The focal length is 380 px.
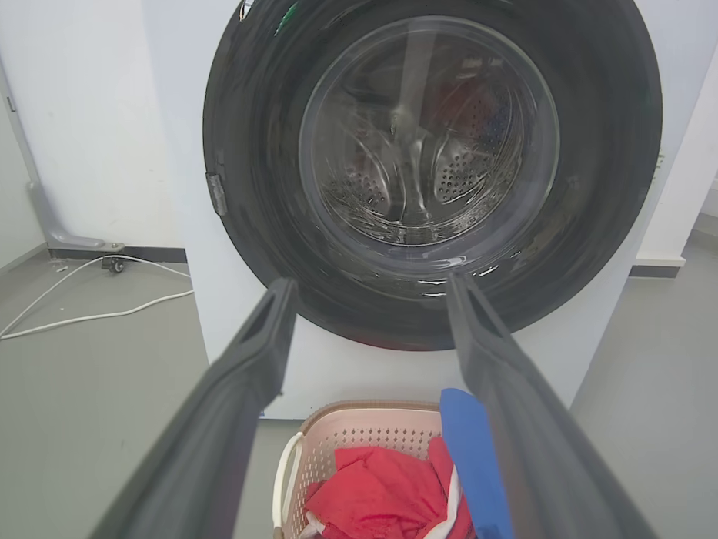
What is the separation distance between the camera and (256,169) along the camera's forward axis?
423 mm

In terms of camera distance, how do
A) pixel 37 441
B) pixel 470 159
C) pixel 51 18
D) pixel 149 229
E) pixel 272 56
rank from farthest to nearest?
pixel 149 229 > pixel 51 18 > pixel 37 441 > pixel 470 159 > pixel 272 56

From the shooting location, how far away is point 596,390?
0.767 metres

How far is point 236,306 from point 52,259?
0.991m

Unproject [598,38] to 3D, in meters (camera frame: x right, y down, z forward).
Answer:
(0.228, -0.221, 0.331)

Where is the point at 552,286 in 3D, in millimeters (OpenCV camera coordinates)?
(245, 21, 459)

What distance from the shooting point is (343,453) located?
546mm

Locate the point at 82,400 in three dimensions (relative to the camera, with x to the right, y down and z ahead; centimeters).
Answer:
(-52.4, 25.0, 74.4)

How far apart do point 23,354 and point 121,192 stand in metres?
0.477

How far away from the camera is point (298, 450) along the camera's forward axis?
492 millimetres

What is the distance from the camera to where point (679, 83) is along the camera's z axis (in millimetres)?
372

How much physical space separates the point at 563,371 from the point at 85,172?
4.156ft

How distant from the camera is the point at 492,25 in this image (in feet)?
1.149

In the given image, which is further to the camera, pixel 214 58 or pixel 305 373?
pixel 305 373

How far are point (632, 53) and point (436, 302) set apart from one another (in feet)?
1.113

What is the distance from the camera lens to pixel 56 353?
2.802ft

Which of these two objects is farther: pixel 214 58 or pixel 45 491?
pixel 45 491

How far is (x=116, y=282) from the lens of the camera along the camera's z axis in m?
1.103

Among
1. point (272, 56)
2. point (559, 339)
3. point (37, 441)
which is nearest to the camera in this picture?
point (272, 56)

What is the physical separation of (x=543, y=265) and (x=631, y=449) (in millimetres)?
466

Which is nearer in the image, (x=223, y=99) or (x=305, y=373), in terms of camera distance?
(x=223, y=99)

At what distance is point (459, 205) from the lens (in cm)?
50.9

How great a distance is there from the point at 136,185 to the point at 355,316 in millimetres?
899
